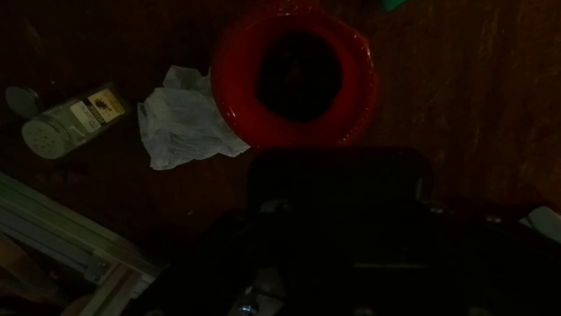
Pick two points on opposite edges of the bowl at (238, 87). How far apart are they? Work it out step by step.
Real size ≈ 14.7 cm
Opposite edges: (210, 77), (373, 70)
Apparent size = sqrt((373 - 210)^2 + (77 - 70)^2) = 163 px
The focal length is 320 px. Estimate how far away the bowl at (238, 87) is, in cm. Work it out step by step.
Distance from the camera = focal length * real size / apparent size = 320 * 14.7 / 163 = 28.9 cm
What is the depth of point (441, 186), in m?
0.37
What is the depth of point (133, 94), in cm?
37.8
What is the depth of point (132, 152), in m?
0.43
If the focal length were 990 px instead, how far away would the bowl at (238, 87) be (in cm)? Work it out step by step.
Distance from the camera = focal length * real size / apparent size = 990 * 14.7 / 163 = 89.3 cm
